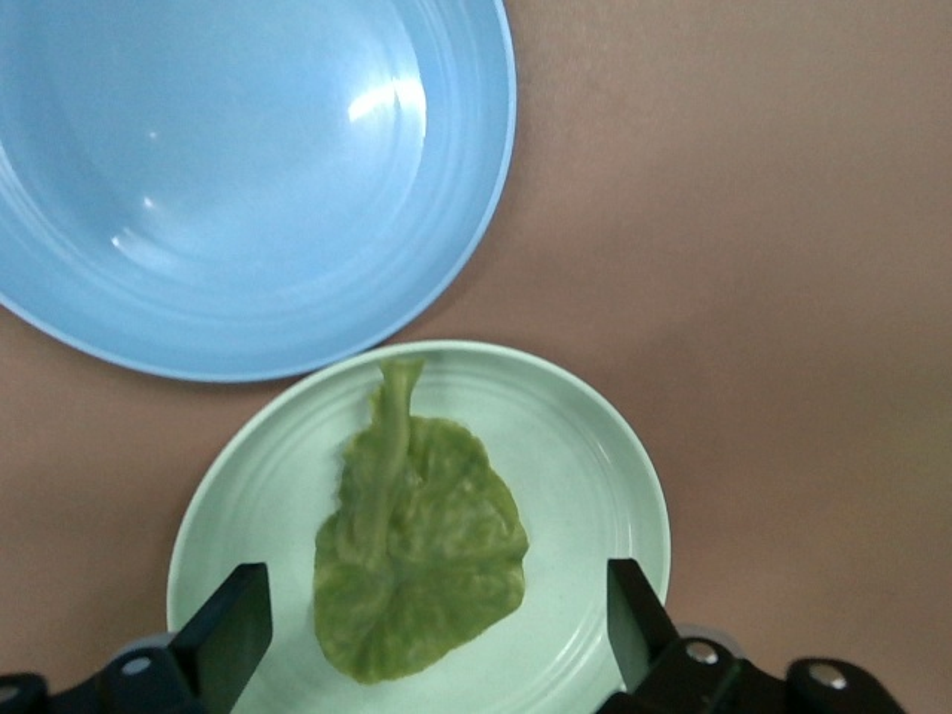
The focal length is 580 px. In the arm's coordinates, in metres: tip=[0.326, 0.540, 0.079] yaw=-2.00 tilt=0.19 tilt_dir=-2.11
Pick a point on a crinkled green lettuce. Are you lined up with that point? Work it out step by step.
Crinkled green lettuce: pixel (424, 543)
Where the gripper would land: (418, 488)
Error right in the image ~ 0.001 m
Error up in the image ~ -0.022 m
Image right, in the arm's axes = (cos(yaw), sin(yaw)) = (cos(-2.00), sin(-2.00)) = (-0.416, -0.909)
Image up, in the arm's axes = (-sin(yaw), cos(yaw)) = (0.909, -0.416)
Move = error right * image right + error up * image up = 0.001 * (-0.416, -0.909) + (-0.022) * (0.909, -0.416) = (-0.020, 0.008) m
New position = tip + move = (0.326, 0.540) + (-0.020, 0.008) = (0.306, 0.548) m
Length of the move = sqrt((-0.020)**2 + 0.008**2) = 0.022 m
Lined up (within 0.02 m)? 0.022 >= 0.02, so no
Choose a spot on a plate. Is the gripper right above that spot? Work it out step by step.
Plate: pixel (576, 469)
Where the gripper would land: (418, 488)
Error right in the image ~ 0.066 m
Error up in the image ~ 0.003 m
Image right, in the arm's axes = (cos(yaw), sin(yaw)) = (cos(-2.00), sin(-2.00)) = (-0.416, -0.909)
Image up, in the arm's axes = (-sin(yaw), cos(yaw)) = (0.909, -0.416)
Move = error right * image right + error up * image up = 0.066 * (-0.416, -0.909) + 0.003 * (0.909, -0.416) = (-0.025, -0.061) m
New position = tip + move = (0.326, 0.540) + (-0.025, -0.061) = (0.301, 0.479) m
Length of the move = sqrt((-0.025)**2 + (-0.061)**2) = 0.066 m
Lined up (within 0.02 m)? 0.066 >= 0.02, so no
